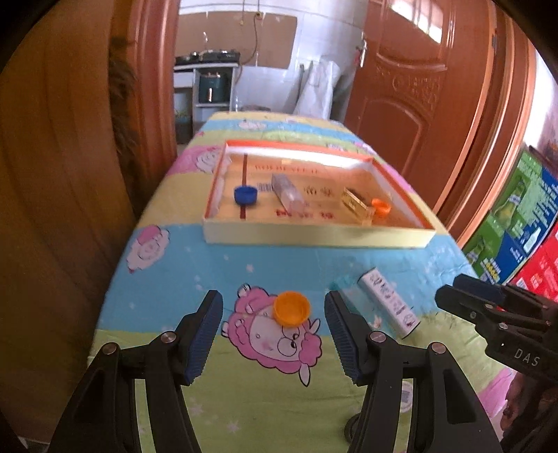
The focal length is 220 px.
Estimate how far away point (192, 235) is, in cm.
22.2
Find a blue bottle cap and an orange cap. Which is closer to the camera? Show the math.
Blue bottle cap: pixel (244, 194), depth ≈ 25.8 cm
Orange cap: pixel (291, 307), depth ≈ 17.1 cm
Compare the depths: 17.1 < 25.8
Closer: orange cap
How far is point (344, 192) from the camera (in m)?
0.295
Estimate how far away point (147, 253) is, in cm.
19.6
